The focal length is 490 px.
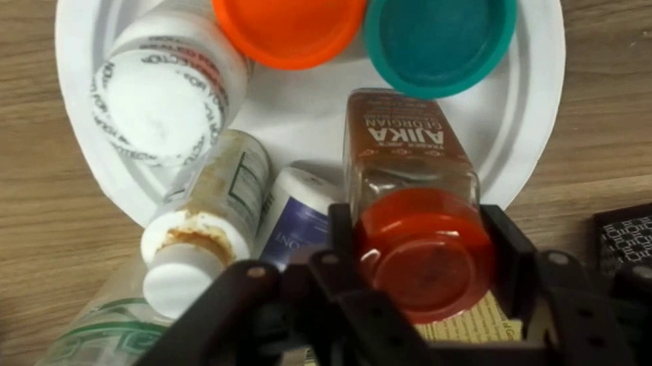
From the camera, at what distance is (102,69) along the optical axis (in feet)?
0.46

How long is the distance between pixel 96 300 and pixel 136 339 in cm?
4.4

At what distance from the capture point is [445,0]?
0.16 metres

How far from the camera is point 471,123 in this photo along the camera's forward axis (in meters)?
0.23

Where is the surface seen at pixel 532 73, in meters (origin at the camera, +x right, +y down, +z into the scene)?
(0.088, -0.047, 0.205)

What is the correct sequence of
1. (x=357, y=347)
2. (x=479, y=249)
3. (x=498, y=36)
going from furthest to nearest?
(x=498, y=36), (x=479, y=249), (x=357, y=347)

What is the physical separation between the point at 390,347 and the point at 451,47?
0.11 meters

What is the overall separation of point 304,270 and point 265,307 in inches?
0.78

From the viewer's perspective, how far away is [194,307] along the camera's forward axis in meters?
0.10

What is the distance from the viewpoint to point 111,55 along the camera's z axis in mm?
142

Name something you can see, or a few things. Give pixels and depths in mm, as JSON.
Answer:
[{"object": "white plate", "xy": [547, 39], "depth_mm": 197}, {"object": "blue label", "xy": [299, 218], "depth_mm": 214}, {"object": "orange-brown bottle", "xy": [408, 132], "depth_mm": 177}, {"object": "teal cup", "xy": [440, 20], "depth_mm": 160}]

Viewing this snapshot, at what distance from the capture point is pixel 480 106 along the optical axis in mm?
227

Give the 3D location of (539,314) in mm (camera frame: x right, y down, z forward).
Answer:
(48, 30, 111)

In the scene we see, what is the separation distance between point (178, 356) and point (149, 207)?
0.548ft

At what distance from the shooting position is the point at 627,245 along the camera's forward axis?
0.767 feet

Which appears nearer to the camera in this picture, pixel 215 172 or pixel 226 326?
pixel 226 326

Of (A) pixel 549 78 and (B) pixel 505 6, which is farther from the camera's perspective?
(A) pixel 549 78

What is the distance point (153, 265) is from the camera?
0.17m
